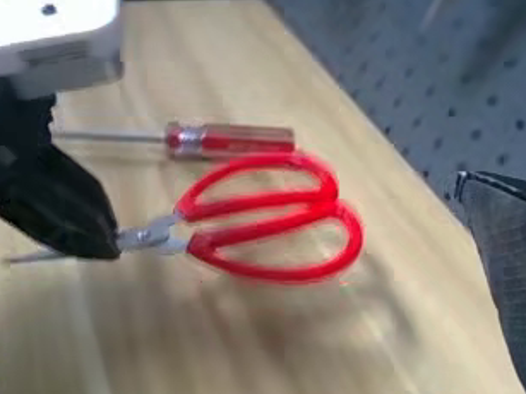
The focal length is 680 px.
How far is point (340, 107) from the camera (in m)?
0.487
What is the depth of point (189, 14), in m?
0.591
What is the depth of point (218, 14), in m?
0.595
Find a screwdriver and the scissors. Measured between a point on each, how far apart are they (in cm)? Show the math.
Screwdriver: at (184, 139), depth ≈ 42.3 cm
Scissors: at (317, 202), depth ≈ 37.1 cm
Difference across the image ≈ 8.0 cm
Depth difference = 42.3 − 37.1 = 5.2 cm
Straight-line distance = √(difference across the image² + depth difference²) = √(8.0² + 5.2²) = 9.5 cm
